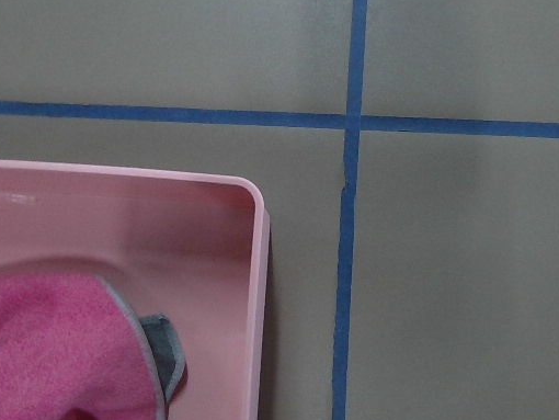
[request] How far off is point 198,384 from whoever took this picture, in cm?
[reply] Maybe 35.7cm.
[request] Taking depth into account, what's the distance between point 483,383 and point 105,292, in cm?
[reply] ~25.8cm
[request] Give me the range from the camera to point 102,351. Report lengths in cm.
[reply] It's 31.9cm away.
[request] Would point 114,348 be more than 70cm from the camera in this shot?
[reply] no
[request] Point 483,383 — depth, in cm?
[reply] Point 483,383 sits about 33.7cm away.
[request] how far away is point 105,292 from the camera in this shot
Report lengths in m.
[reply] Depth: 0.338m.
